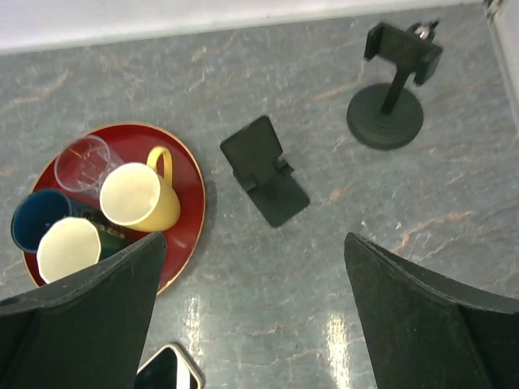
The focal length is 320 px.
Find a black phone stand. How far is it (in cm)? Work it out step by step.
Location: (253, 151)
Endpoints: (241, 186), (287, 162)
Size in pixels = sqrt((287 - 241)^2 + (186 - 162)^2) = 52 px
True size ≈ 7.0 cm
Distance from the camera = focal length * true size / size in pixels = 320 * 7.0 / 52 = 43.1 cm
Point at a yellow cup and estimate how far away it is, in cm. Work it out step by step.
Location: (138, 198)
Endpoints: (133, 163), (144, 231)
Size in pixels = sqrt((144 - 133)^2 + (231 - 163)^2) = 69 px
True size ≈ 8.9 cm
Distance from the camera = focal length * true size / size in pixels = 320 * 8.9 / 69 = 41.3 cm
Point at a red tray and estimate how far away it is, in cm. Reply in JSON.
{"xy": [132, 139], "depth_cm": 53.9}
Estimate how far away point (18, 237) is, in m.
0.42
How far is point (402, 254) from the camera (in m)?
0.43
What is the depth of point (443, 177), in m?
0.45
